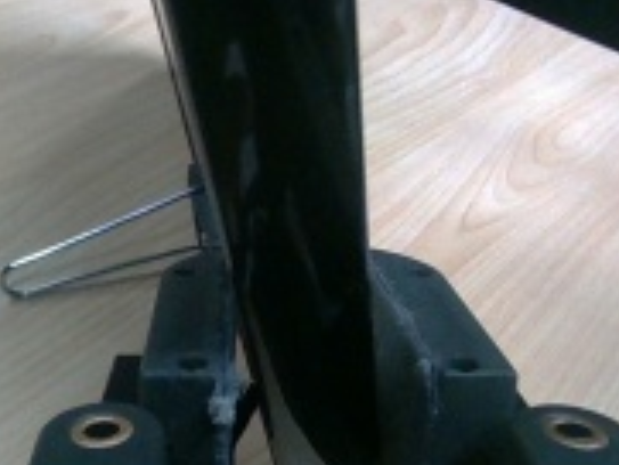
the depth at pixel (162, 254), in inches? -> 10.4 inches.
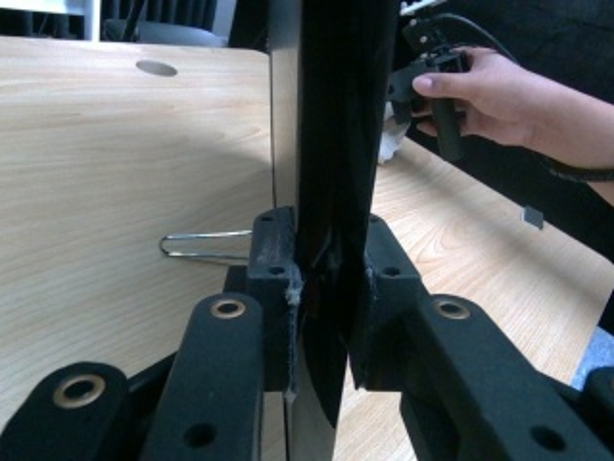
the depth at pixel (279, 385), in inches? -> 3.2 inches.
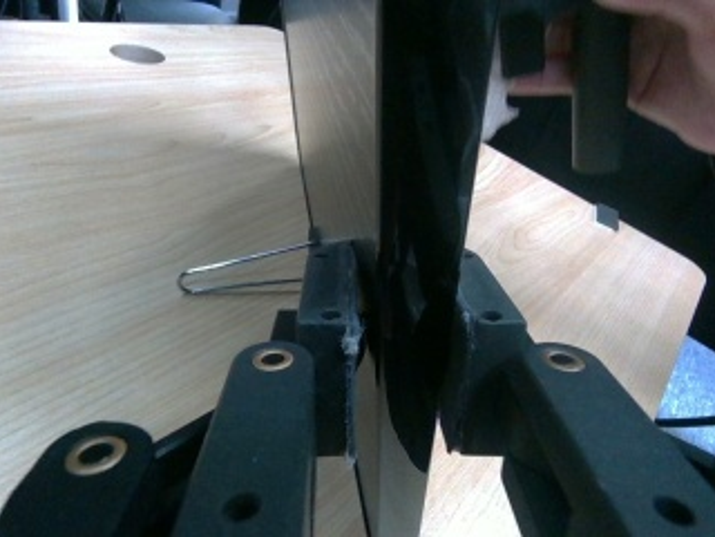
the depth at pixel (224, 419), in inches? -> 2.4 inches.
